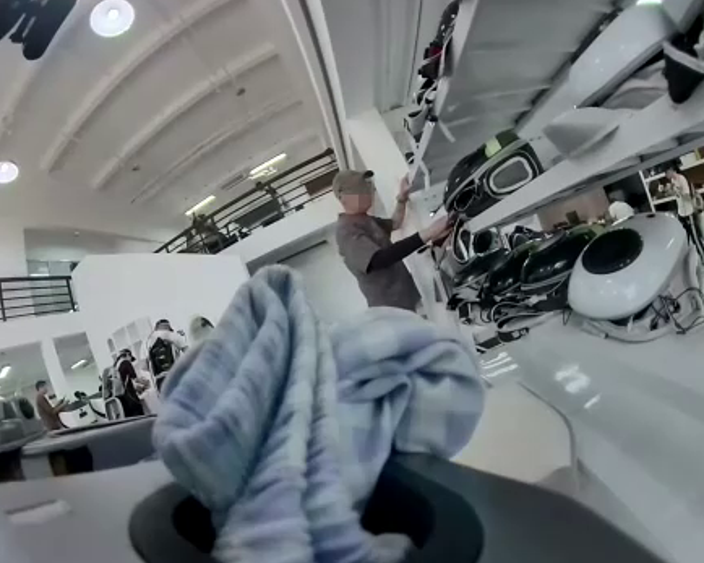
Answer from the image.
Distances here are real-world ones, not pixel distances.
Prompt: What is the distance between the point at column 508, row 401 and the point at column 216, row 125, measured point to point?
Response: ~22 ft

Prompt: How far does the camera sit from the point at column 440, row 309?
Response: ~6 ft

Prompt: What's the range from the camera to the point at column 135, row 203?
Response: ~17 ft

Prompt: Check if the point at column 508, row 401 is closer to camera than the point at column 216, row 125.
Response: yes

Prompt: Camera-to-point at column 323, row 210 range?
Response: ~14 ft

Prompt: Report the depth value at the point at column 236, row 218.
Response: ~14 ft

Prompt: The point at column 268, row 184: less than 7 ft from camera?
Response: no

